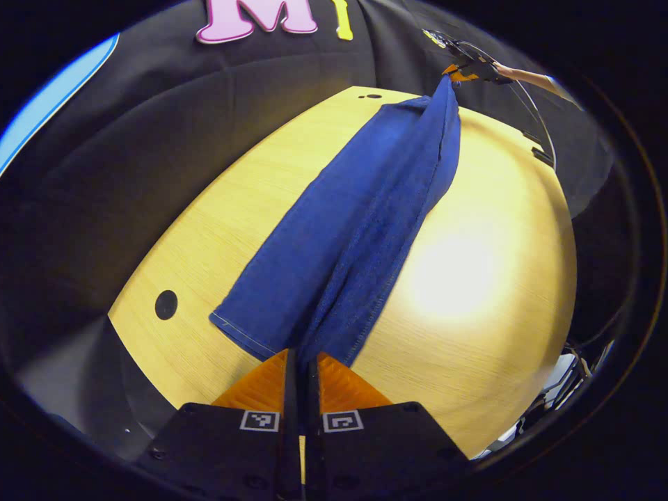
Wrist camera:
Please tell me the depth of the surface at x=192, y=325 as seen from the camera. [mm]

Estimated at 263 mm.

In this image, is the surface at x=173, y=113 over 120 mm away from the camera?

Yep

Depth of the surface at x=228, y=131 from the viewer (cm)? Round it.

About 34 cm from the camera.

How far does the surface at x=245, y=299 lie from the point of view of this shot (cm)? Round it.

Depth: 27 cm.

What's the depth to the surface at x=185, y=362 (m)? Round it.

0.23 m from the camera.

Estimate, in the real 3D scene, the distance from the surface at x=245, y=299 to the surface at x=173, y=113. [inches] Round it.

I'd say 13 in.

